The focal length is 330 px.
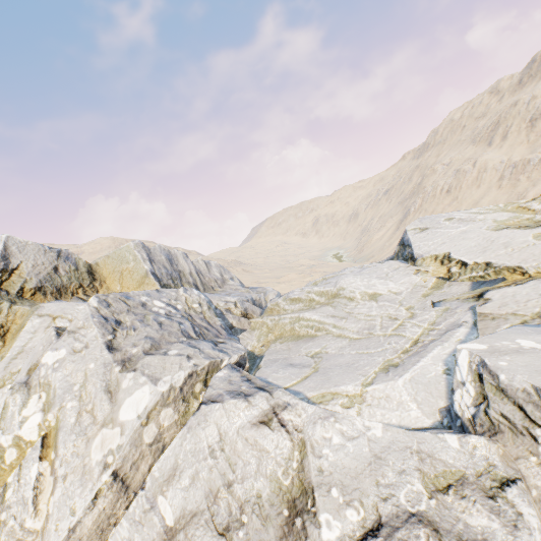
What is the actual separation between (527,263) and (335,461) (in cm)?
838

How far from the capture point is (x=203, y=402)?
20.6ft

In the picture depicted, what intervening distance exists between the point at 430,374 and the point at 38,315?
1427 centimetres

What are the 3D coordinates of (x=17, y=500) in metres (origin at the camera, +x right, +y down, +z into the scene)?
(-4.72, 4.29, 6.08)

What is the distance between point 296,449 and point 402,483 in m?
1.53

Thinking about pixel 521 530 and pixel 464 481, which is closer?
pixel 521 530

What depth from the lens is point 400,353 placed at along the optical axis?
29.1ft

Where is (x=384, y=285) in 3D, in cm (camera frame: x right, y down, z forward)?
(428, 54, 1250)

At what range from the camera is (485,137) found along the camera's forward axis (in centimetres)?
7770

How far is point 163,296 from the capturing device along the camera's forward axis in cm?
1338

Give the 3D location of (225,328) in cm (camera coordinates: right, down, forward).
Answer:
(-196, 248, 1395)

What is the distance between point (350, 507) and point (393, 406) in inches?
129

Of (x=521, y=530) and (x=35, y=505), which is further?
(x=35, y=505)

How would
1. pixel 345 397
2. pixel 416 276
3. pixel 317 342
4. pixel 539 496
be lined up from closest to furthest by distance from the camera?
pixel 539 496 → pixel 345 397 → pixel 317 342 → pixel 416 276

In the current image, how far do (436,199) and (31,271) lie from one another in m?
73.0

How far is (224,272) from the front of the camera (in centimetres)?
2979

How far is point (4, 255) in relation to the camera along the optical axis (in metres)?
14.8

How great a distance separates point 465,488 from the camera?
446cm

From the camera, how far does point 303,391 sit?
857 cm

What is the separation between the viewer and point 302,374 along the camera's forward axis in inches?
378

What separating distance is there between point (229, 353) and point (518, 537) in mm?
7035

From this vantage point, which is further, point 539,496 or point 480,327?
point 480,327

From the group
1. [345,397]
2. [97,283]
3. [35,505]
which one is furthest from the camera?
[97,283]
